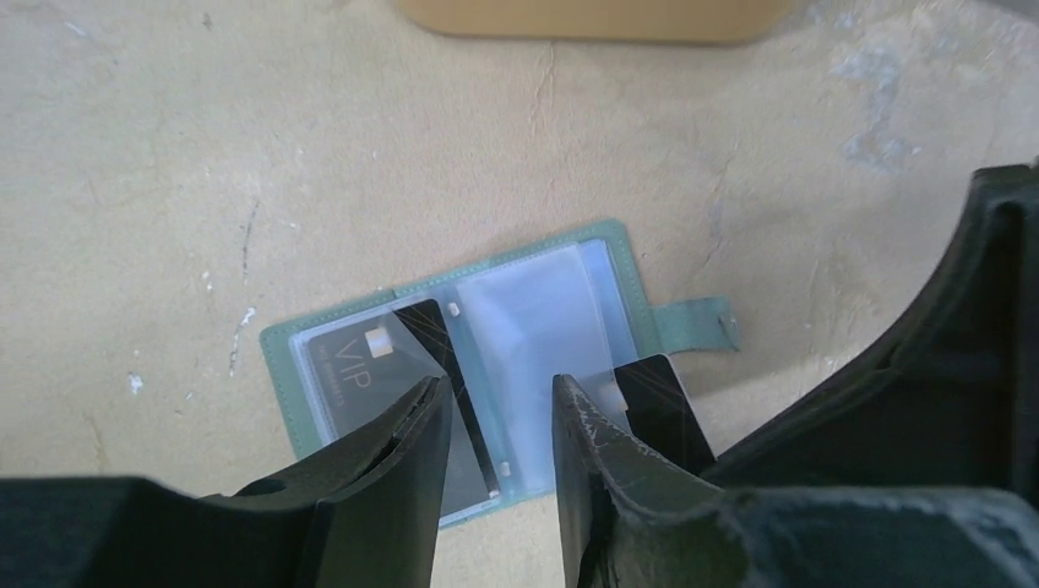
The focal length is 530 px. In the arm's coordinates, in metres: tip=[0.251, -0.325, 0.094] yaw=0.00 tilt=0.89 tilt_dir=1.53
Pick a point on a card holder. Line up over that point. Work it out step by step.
Card holder: at (490, 355)
Going straight down, the gripper lands at: (499, 370)
Gap right in the image ~ -0.003 m
Gap up in the image ~ 0.006 m
Image right, in the arm's axes = (cos(yaw), sin(yaw)) = (cos(0.00), sin(0.00)) = (1.000, 0.000)
Image up, in the arm's axes = (-sin(yaw), cos(yaw)) = (0.000, 1.000)
Move = gap right * image right + gap up * image up = -0.003 * (1.000, 0.000) + 0.006 * (0.000, 1.000) = (-0.003, 0.006) m
New position = tip + move = (0.251, -0.325) + (-0.003, 0.006) = (0.248, -0.319) m
Distance to move = sqrt((-0.003)**2 + 0.006**2) = 0.007 m
Lined up before moving (within 0.02 m)? 0.007 < 0.02, so yes
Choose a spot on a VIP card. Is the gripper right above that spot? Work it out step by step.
VIP card: at (369, 369)
Going straight down, the gripper lands at: (499, 370)
Gap right in the image ~ -0.055 m
Gap up in the image ~ -0.001 m
Image right, in the arm's axes = (cos(yaw), sin(yaw)) = (cos(0.00), sin(0.00)) = (1.000, 0.000)
Image up, in the arm's axes = (-sin(yaw), cos(yaw)) = (0.000, 1.000)
Move = gap right * image right + gap up * image up = -0.055 * (1.000, 0.000) + (-0.001) * (0.000, 1.000) = (-0.055, -0.001) m
New position = tip + move = (0.251, -0.325) + (-0.055, -0.001) = (0.196, -0.326) m
Distance to move = sqrt((-0.055)**2 + (-0.001)**2) = 0.055 m
Lined up (within 0.02 m)? 0.055 >= 0.02, so no
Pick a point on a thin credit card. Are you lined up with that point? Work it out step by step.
Thin credit card: at (659, 397)
Going straight down, the gripper lands at: (499, 370)
Gap right in the image ~ 0.055 m
Gap up in the image ~ -0.007 m
Image right, in the arm's axes = (cos(yaw), sin(yaw)) = (cos(0.00), sin(0.00)) = (1.000, 0.000)
Image up, in the arm's axes = (-sin(yaw), cos(yaw)) = (0.000, 1.000)
Move = gap right * image right + gap up * image up = 0.055 * (1.000, 0.000) + (-0.007) * (0.000, 1.000) = (0.055, -0.007) m
New position = tip + move = (0.251, -0.325) + (0.055, -0.007) = (0.306, -0.332) m
Distance to move = sqrt(0.055**2 + (-0.007)**2) = 0.055 m
Lined up (within 0.02 m)? 0.055 >= 0.02, so no
